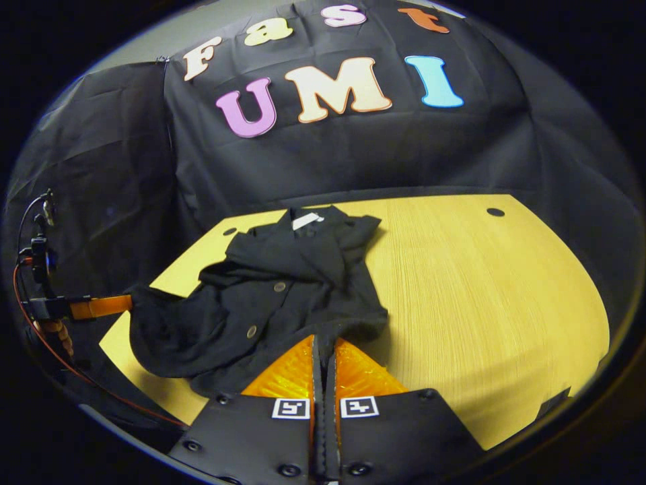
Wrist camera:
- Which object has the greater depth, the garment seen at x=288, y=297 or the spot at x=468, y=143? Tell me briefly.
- The spot at x=468, y=143, by depth.
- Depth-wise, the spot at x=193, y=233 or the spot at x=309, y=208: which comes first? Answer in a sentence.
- The spot at x=309, y=208 is closer to the camera.
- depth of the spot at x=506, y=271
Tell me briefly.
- Approximately 284 mm.
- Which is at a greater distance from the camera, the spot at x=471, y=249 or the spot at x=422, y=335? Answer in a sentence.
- I'd go with the spot at x=471, y=249.
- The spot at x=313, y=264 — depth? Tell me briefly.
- Somewhere near 368 mm.
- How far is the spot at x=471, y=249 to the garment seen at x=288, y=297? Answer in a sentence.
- I'd say 360 mm.
